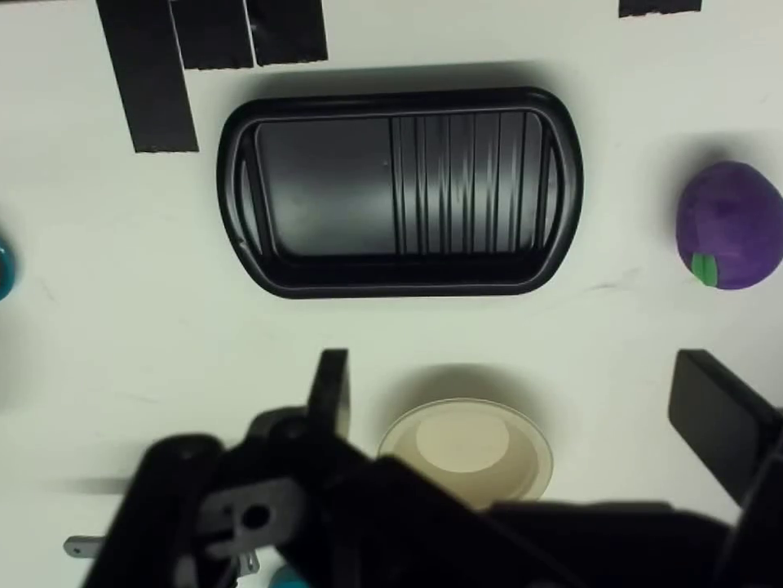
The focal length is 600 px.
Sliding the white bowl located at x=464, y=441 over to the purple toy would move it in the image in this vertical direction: up.
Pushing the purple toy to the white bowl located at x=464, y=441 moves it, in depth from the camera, farther
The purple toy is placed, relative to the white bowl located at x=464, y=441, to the right in this shot.
